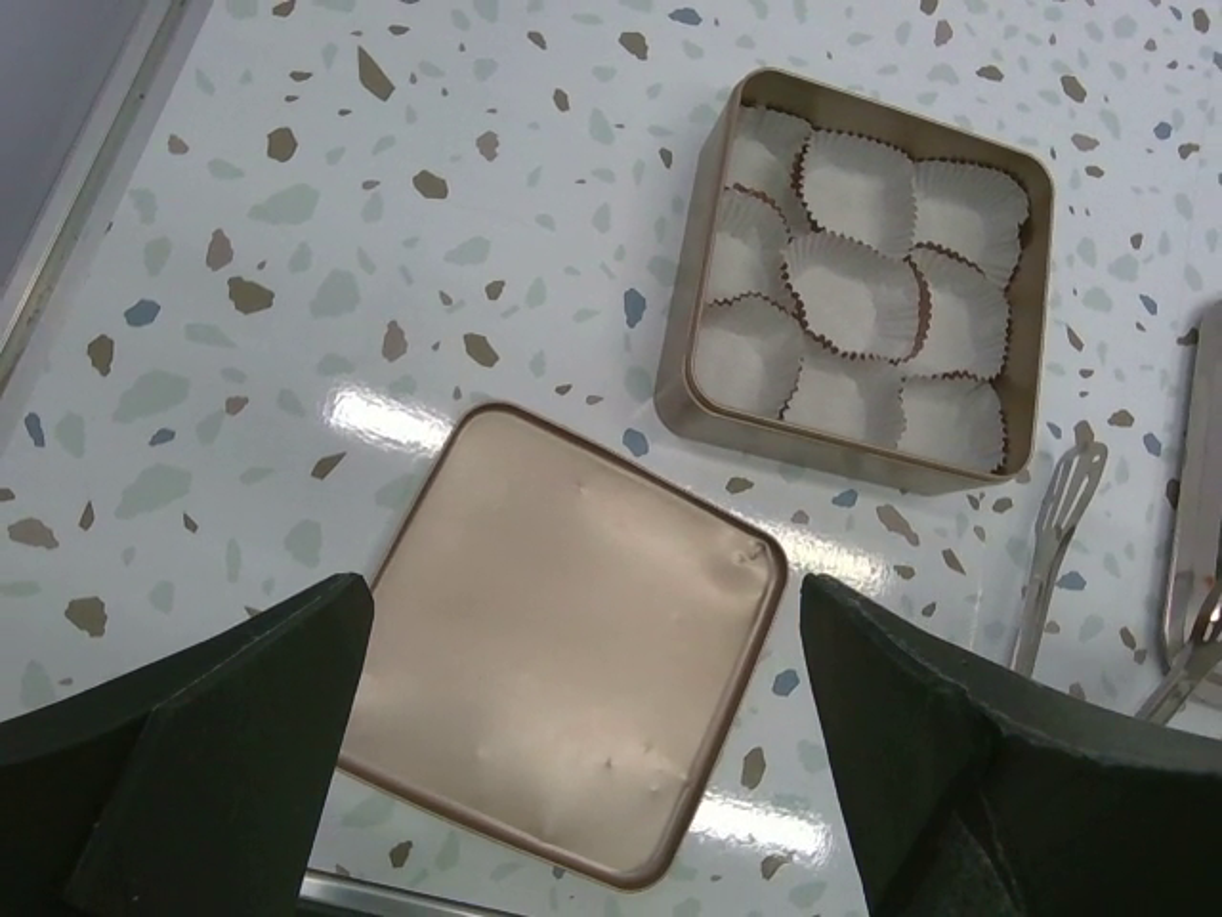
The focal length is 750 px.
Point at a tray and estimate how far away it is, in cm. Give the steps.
Position in the image: (575, 612)
Edges: (476, 830), (635, 466)
Size in the image = √((635 - 476)² + (830 - 466)²) = 397 px
Real size ≈ 18.8 cm
Distance from the camera = focal length × real size / size in the image = 750 × 18.8 / 397 = 35.5 cm
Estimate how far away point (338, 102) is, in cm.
38.2
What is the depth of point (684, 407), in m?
0.357
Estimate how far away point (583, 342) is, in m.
0.389
